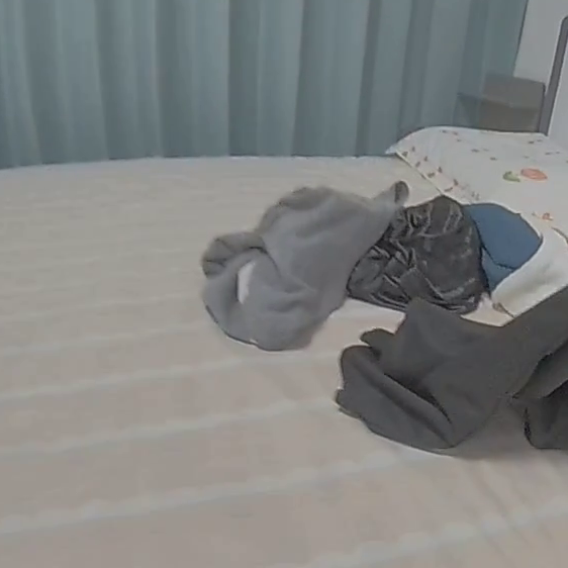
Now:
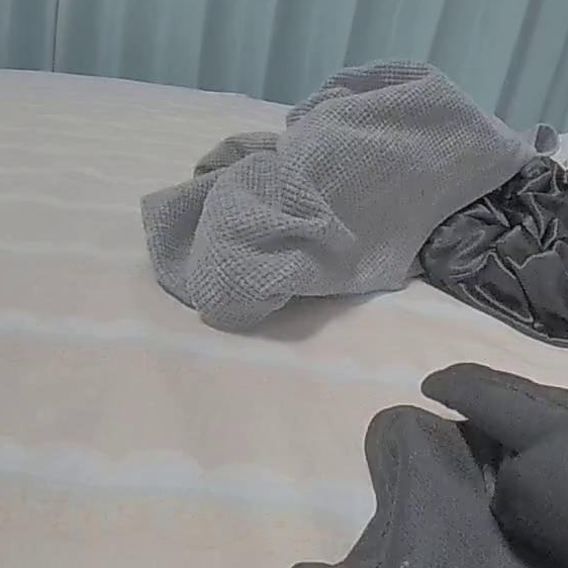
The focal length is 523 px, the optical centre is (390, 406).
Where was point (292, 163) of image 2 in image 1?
[282, 265]
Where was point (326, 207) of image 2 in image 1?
[304, 284]
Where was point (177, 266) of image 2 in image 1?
[236, 325]
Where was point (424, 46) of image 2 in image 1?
[292, 76]
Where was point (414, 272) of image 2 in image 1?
[346, 295]
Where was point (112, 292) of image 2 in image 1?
[211, 345]
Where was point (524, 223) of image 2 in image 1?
[396, 256]
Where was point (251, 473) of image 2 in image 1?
[315, 399]
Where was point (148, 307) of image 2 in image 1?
[233, 348]
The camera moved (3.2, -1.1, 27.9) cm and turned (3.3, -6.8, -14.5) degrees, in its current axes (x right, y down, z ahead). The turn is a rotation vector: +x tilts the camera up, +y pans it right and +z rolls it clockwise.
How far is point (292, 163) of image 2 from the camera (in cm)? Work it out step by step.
In image 1: (282, 265)
Lens distortion: too large to triangulate
Depth by eye ~ 21.5 cm
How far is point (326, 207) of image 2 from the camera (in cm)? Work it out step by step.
In image 1: (304, 284)
Lens distortion: too large to triangulate
Depth by eye ~ 22.0 cm
